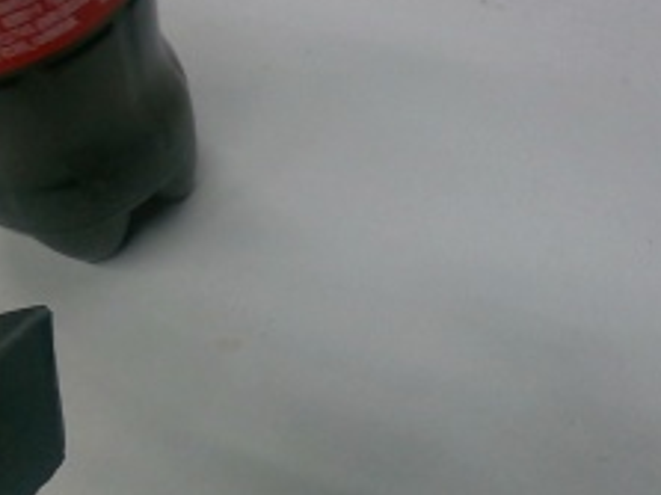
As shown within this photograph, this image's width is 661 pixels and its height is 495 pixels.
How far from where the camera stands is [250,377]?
14.7 centimetres

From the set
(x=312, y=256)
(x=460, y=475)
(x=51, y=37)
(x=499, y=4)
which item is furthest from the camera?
(x=499, y=4)

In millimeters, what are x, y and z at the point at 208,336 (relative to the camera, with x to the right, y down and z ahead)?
(-29, 22, 154)

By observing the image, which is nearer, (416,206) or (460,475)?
(460,475)

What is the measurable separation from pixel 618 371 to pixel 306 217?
8.4 cm

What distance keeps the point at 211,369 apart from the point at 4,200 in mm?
58

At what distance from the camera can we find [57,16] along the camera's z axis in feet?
0.351

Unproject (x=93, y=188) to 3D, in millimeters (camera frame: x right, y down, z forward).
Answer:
(-51, -13, 139)

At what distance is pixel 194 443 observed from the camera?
139 millimetres

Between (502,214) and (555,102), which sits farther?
(555,102)

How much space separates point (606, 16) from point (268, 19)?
0.109 m

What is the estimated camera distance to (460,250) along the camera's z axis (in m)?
0.165

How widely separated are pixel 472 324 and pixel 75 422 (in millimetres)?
95

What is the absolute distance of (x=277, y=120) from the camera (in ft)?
0.628

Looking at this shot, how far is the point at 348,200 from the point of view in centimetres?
17.5

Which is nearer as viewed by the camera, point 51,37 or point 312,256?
point 51,37

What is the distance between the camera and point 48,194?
136mm

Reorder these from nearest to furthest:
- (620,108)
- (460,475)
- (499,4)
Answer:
(460,475), (620,108), (499,4)

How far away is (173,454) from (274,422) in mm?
23

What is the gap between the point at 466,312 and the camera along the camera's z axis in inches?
6.12

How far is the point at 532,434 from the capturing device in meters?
0.139

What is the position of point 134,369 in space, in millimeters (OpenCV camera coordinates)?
(-46, 29, 149)
